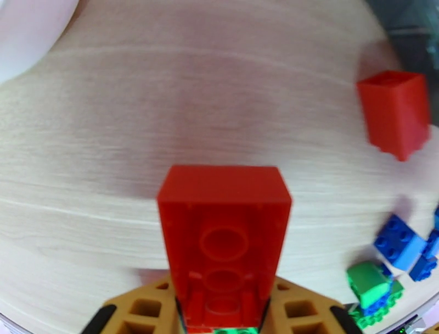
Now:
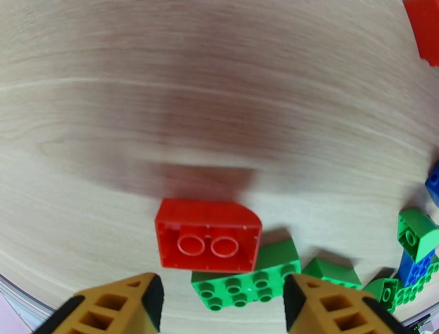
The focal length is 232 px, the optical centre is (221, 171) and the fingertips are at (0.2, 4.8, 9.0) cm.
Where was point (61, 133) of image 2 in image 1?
[55, 244]
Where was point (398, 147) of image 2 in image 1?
[338, 230]
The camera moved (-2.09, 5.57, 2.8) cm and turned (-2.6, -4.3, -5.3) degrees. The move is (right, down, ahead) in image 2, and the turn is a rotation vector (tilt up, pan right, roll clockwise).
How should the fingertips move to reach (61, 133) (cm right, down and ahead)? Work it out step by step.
Same point in image 1: (55, 244)
Lens distortion: too large to triangulate
Estimated depth ≈ 10.3 cm
Right of the camera ≈ -8.9 cm
Down from the camera ≈ -2.1 cm
Offset = (right, down, depth) - fingertips = (-8.9, -2.1, 10.3) - (0.2, 4.8, 9.0) = (-9.1, -6.9, 1.3) cm
Would closing now pinch that exact spot? no
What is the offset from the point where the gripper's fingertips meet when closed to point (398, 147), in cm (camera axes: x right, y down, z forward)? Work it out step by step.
Same point in image 1: (338, 230)
Lens distortion: too large to triangulate
Estimated depth ≈ 10.7 cm
Right of the camera ≈ 10.8 cm
Down from the camera ≈ -1.5 cm
Offset = (right, down, depth) - fingertips = (10.8, -1.5, 10.7) - (0.2, 4.8, 9.0) = (10.6, -6.3, 1.7) cm
Would closing now pinch that exact spot? no
